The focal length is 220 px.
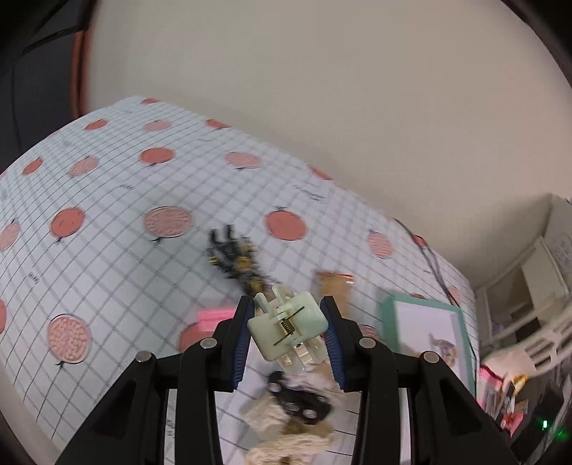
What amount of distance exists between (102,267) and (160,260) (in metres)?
0.082

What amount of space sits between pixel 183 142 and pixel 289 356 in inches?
18.06

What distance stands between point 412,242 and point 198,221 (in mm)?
455

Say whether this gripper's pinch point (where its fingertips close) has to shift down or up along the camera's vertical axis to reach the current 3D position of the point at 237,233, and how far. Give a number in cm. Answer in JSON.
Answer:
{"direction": "up", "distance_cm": 5.2}

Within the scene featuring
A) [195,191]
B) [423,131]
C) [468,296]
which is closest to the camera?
[195,191]

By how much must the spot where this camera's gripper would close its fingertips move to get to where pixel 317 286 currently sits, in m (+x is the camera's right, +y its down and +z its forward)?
(0.046, 0.021, 0.168)

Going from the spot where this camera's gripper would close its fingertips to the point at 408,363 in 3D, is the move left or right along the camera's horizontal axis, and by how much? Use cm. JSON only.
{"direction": "right", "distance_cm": 4.9}

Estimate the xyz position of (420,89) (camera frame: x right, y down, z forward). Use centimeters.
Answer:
(28.0, -32.3, 30.1)

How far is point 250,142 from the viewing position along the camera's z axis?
1.540 ft

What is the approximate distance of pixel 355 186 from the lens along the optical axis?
1.692 ft

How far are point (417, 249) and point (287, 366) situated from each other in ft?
1.524

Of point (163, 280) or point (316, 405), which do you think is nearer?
point (316, 405)

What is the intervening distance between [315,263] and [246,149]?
29.9 cm

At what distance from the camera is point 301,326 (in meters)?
0.100

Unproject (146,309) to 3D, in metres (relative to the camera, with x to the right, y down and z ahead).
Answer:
(-0.153, 0.069, 0.200)

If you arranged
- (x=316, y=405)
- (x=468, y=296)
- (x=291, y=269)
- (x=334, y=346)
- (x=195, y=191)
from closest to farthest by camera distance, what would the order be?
(x=334, y=346), (x=316, y=405), (x=291, y=269), (x=195, y=191), (x=468, y=296)

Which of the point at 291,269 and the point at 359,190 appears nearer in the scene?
the point at 291,269

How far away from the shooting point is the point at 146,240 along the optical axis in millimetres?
246

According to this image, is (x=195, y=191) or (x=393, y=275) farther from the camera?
(x=393, y=275)

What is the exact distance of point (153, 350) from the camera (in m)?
0.178

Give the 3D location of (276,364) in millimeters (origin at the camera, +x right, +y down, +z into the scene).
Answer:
(-10, 130, 217)

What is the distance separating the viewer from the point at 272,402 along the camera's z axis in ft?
0.574

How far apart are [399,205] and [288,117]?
13.73 inches

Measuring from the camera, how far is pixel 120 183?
0.922ft

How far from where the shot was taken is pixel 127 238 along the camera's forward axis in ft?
0.779

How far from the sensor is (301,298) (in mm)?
106

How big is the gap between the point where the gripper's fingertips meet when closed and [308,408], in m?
0.118
